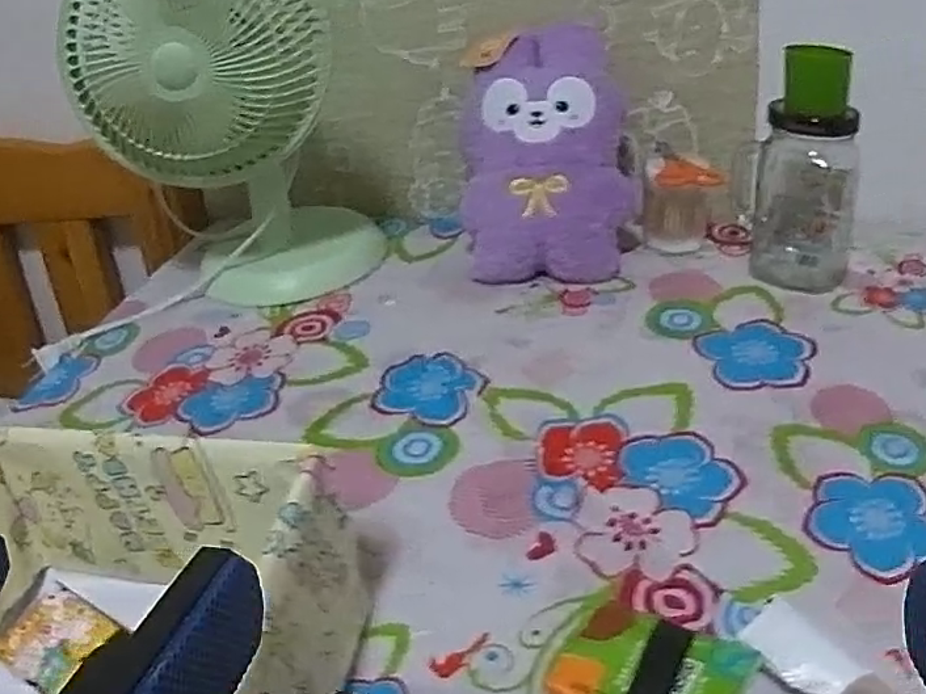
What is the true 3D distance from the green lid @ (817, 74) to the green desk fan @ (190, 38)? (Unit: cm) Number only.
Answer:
44.3
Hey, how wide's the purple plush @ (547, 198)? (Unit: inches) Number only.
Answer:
4.9
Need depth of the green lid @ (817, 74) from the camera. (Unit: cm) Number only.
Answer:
55.3
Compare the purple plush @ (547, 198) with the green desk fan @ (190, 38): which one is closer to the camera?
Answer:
green desk fan
